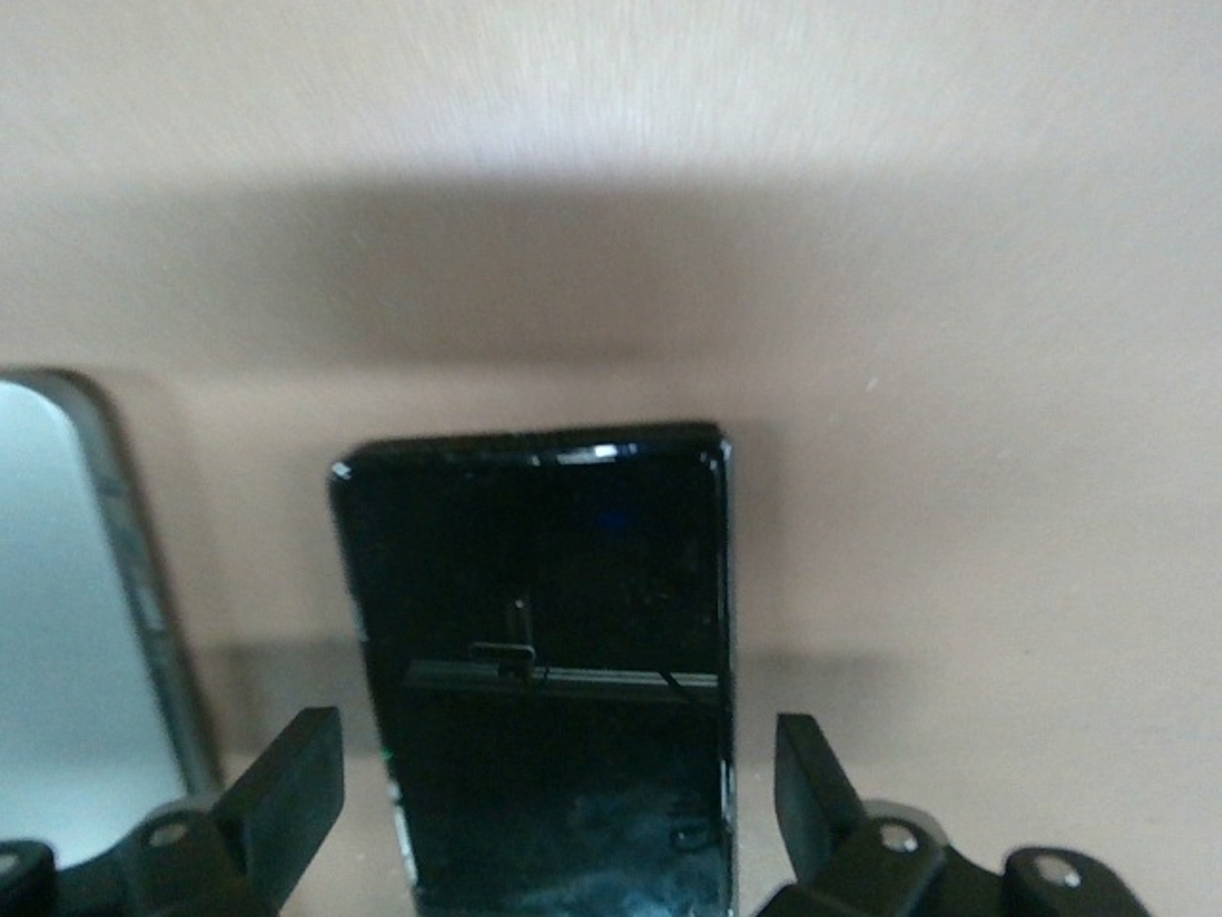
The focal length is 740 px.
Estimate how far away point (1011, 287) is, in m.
0.123
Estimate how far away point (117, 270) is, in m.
0.124
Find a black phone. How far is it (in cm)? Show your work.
Location: (537, 631)
Opposite edges: (368, 674), (734, 669)
Apparent size = √((734 − 368)² + (674 − 669)²) = 366 px
Actual size ≈ 7.0 cm
Depth = focal length × actual size / apparent size = 740 × 7.0 / 366 = 14.2 cm
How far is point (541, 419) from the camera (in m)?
0.132
